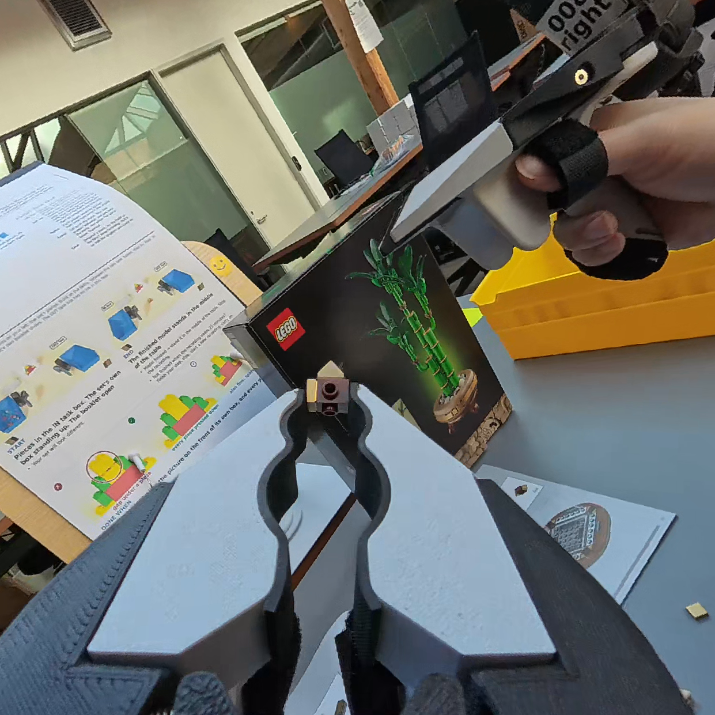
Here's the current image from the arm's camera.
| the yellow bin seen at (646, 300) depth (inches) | 18.9 |
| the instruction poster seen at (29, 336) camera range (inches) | 16.5 |
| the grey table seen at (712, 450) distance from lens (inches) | 14.5 |
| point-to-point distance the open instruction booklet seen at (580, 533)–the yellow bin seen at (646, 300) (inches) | 9.7 |
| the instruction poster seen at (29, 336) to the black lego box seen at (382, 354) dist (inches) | 12.8 |
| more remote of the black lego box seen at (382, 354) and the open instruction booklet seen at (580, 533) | black lego box |
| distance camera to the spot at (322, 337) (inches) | 15.6 |
